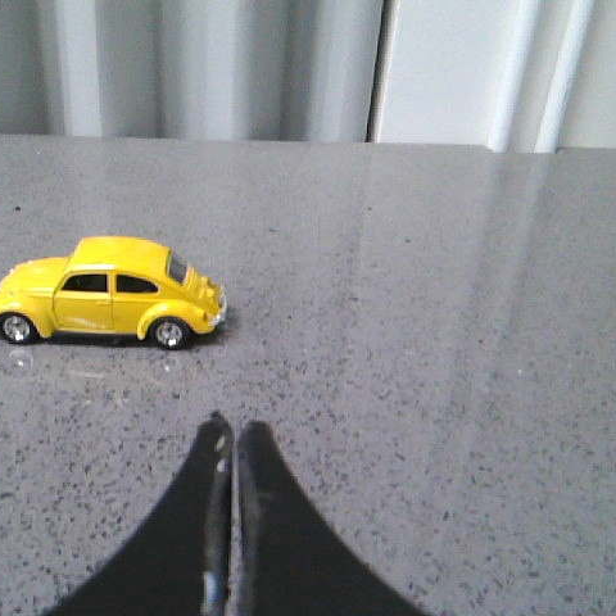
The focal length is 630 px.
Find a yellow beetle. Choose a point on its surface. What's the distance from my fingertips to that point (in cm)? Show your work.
Where the fingertips would meet: at (236, 465), depth ~ 11.7 cm
Yellow beetle: at (121, 285), depth ~ 28.0 cm
Ahead = object depth - fingertip depth = 28.0 - 11.7 = 16.3 cm
Right of the fingertips ~ -5.1 cm
Down from the fingertips ~ -3.6 cm
Total distance = sqrt(ahead**2 + right**2 + down**2) = sqrt(16.3**2 + (-5.1)**2 + (-3.6)**2) = 17.5 cm
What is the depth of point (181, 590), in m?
0.066
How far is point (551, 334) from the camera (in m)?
0.314
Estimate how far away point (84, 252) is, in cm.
28.9
